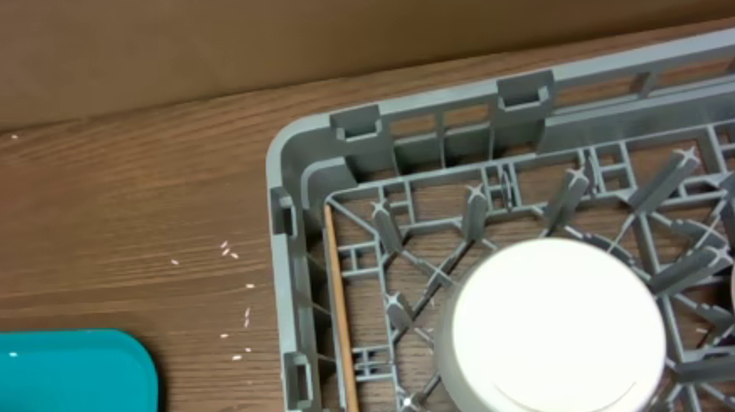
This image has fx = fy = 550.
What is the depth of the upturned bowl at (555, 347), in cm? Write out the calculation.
Actual span ≈ 11.0 cm
Edge pixels: (451, 397), (649, 292)
Span in pixels = √((649 - 451)² + (397 - 292)²) = 224 px
Depth = focal length × actual span / span in pixels = 550 × 11.0 / 224 = 27.0 cm
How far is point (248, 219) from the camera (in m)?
0.430
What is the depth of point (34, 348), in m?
0.441
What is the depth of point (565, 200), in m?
0.312
